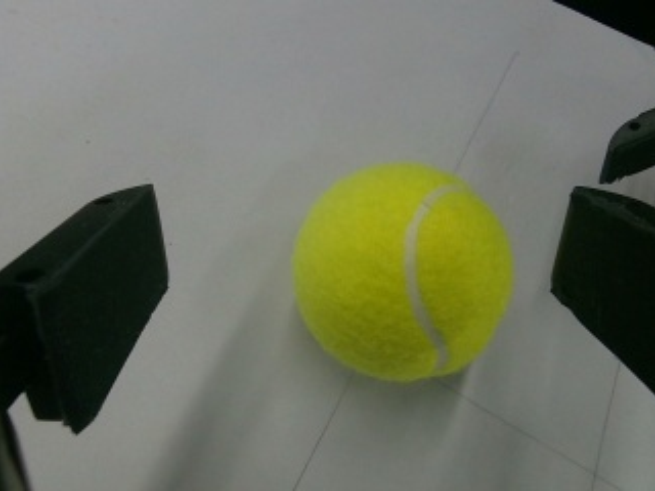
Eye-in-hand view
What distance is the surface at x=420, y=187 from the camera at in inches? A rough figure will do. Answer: Around 5 inches
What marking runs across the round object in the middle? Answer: A curved, pale seam line runs across it.
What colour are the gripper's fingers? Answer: The gripper's fingers are black.
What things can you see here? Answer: There is a tennis ball on a pale surface with thin lines, with dark gripper parts at the edges.
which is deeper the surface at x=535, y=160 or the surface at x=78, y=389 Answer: The surface at x=535, y=160
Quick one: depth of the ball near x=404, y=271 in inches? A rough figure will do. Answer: Around 4 inches
